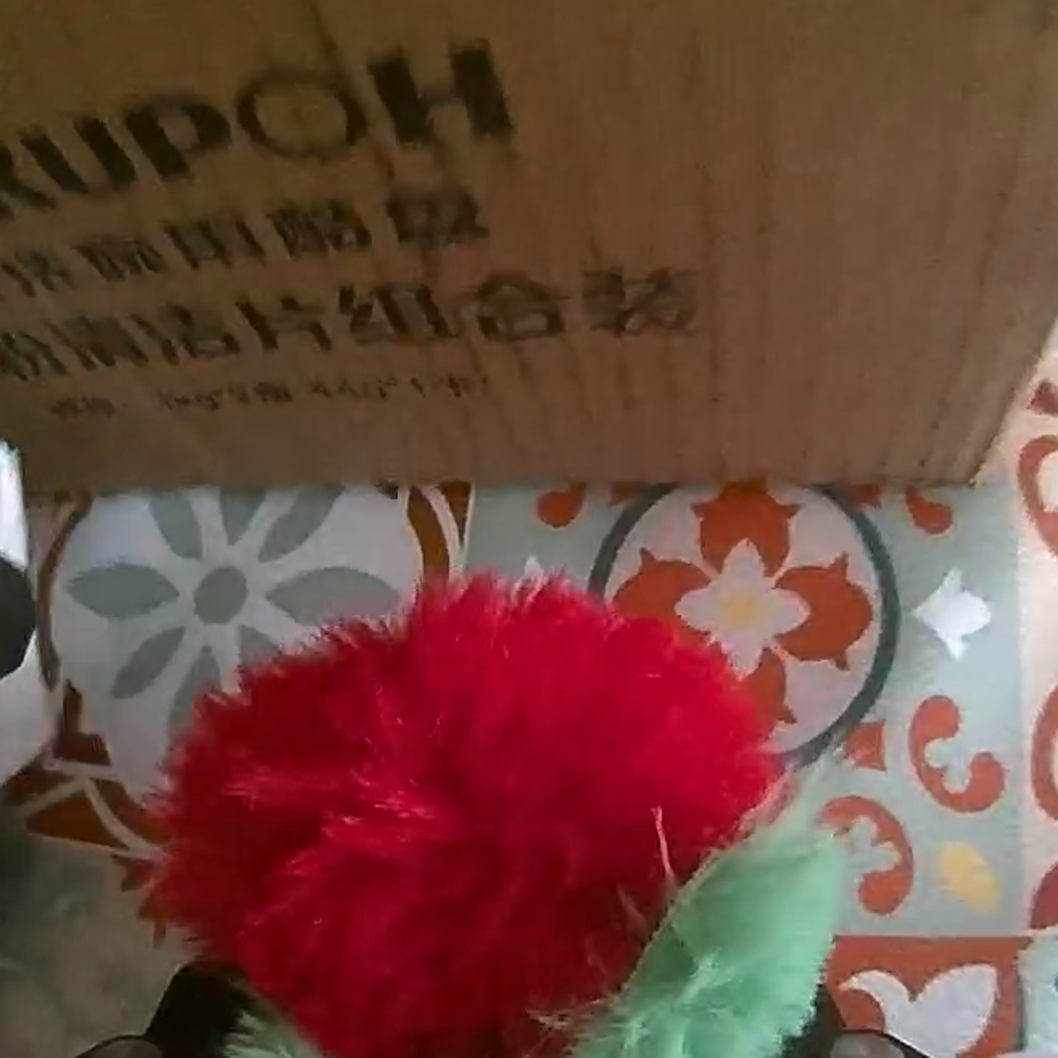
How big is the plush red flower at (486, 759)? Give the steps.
Physical span: about 5.0 cm
Edge pixels: (269, 1002), (618, 614)
Span in pixels = sqrt((618 - 269)^2 + (1002 - 614)^2) = 522 px
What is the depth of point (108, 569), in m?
0.184
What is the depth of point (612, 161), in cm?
8.8
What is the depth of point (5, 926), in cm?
16.3
